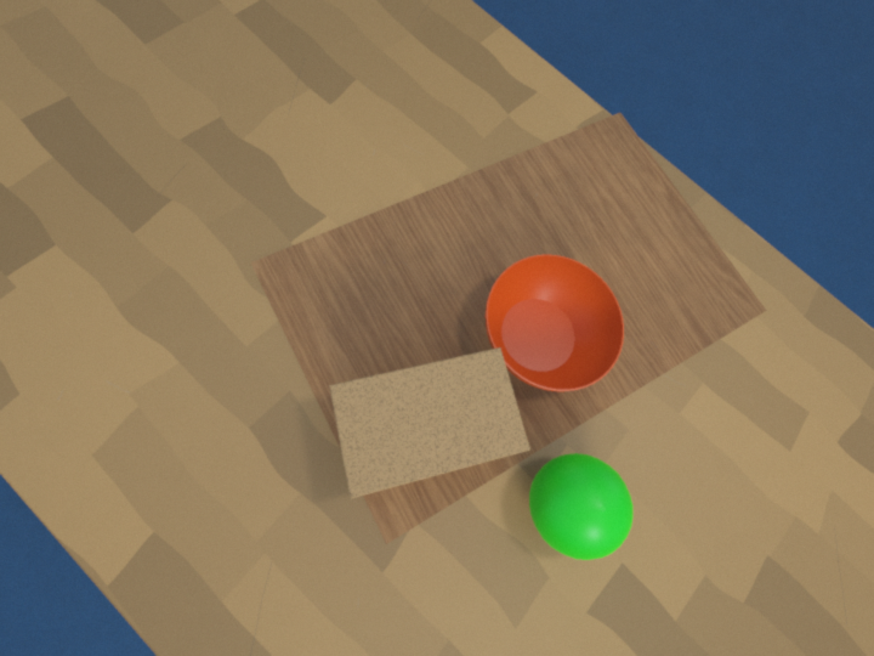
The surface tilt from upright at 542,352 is 90°.
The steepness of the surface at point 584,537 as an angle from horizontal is 37°.
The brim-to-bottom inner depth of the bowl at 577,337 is 41 millimeters.
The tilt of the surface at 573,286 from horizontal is 59°.
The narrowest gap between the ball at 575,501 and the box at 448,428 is 23 millimeters.
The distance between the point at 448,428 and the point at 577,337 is 164 millimeters.
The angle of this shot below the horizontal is 71°.
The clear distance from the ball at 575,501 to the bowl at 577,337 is 46 millimeters.
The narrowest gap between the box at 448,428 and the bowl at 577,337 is 4 millimeters.
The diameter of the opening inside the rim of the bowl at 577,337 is 111 millimeters.
